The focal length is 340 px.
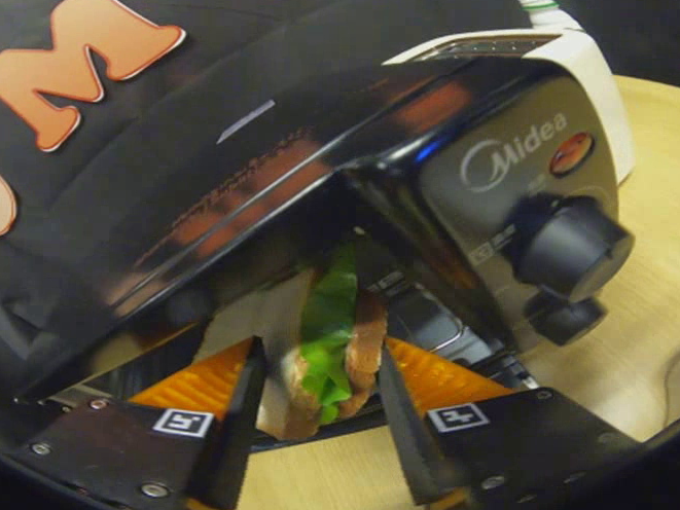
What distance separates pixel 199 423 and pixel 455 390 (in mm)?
74

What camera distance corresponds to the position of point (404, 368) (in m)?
0.112

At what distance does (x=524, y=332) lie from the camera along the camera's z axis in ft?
0.426

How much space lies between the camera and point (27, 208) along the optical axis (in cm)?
46.0

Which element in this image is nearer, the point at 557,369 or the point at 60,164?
the point at 557,369

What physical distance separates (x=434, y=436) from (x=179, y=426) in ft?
0.200

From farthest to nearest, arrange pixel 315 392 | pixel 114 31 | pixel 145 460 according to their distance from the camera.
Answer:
pixel 114 31 → pixel 315 392 → pixel 145 460

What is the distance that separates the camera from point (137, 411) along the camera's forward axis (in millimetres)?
68

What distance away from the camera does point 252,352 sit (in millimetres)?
129

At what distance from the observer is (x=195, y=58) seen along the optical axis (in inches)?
15.86

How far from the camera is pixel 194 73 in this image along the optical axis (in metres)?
0.421

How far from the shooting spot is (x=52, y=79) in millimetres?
327

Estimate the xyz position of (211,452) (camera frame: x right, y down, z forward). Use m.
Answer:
(-0.030, 0.057, 0.064)

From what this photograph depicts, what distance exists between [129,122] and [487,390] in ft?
1.983

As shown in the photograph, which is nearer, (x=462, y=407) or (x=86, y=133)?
(x=462, y=407)

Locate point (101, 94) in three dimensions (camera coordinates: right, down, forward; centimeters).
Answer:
(-38.6, -29.3, 38.4)

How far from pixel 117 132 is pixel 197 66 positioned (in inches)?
7.38
